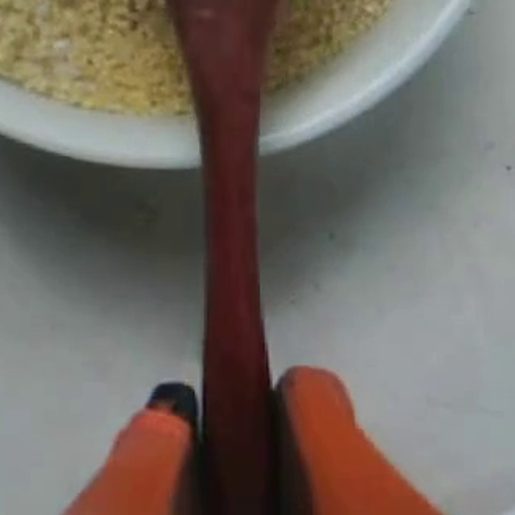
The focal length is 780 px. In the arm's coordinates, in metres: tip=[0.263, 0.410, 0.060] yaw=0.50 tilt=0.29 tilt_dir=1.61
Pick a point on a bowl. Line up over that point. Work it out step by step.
Bowl: at (385, 56)
Spot straight below the gripper: (242, 451)
Gap right in the image ≈ 0.027 m
Gap up in the image ≈ 0.063 m
Image right, in the arm's axes = (cos(yaw), sin(yaw)) = (cos(0.50), sin(0.50)) = (0.878, 0.479)
Image up, in the arm's axes = (-sin(yaw), cos(yaw)) = (-0.479, 0.878)
Move = gap right × image right + gap up × image up = 0.027 × (0.878, 0.479) + 0.063 × (-0.479, 0.878) = (-0.006, 0.068) m
Target = tip + move = (0.263, 0.410) + (-0.006, 0.068) = (0.257, 0.478) m
Length of the move = √((-0.006)² + 0.068²) = 0.068 m
Lined up already (within 0.02 m)? 0.068 ≥ 0.02, so no
